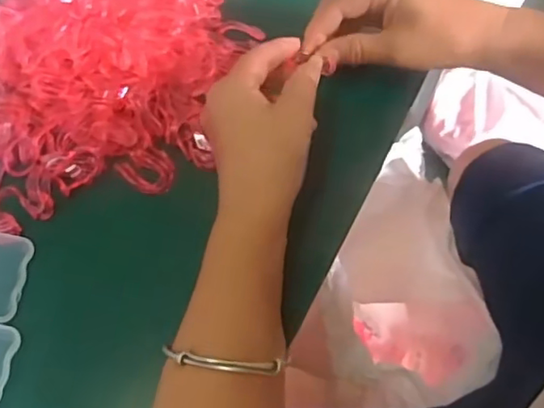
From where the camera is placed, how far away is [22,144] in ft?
1.254

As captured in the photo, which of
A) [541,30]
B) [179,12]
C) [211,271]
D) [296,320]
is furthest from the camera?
[179,12]

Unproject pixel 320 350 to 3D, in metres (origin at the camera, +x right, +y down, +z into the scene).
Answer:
(0.041, 0.128, 0.509)

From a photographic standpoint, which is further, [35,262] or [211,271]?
[35,262]

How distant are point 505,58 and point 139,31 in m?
0.248

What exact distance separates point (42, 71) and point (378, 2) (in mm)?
231

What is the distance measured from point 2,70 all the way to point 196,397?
27.0 centimetres

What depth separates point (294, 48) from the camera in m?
0.384

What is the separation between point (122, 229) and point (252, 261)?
125mm

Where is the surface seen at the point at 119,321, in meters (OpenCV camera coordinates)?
(-0.099, 0.075, 0.361)

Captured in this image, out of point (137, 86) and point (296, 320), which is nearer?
point (296, 320)

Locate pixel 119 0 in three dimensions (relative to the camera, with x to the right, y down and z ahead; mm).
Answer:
(-113, -149, 410)

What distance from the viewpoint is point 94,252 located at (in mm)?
374

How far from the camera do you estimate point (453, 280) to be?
0.700m

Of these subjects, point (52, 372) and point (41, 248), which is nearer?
point (52, 372)

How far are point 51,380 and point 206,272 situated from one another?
0.116m

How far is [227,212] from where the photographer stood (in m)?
0.313

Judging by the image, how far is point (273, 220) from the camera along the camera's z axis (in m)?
0.319

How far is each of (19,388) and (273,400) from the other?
142mm

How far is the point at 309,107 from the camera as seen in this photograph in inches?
13.79

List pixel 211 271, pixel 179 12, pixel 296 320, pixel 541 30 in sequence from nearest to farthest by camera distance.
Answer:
pixel 211 271 → pixel 296 320 → pixel 541 30 → pixel 179 12

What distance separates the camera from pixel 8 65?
0.401 meters

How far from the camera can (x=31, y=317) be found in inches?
13.11
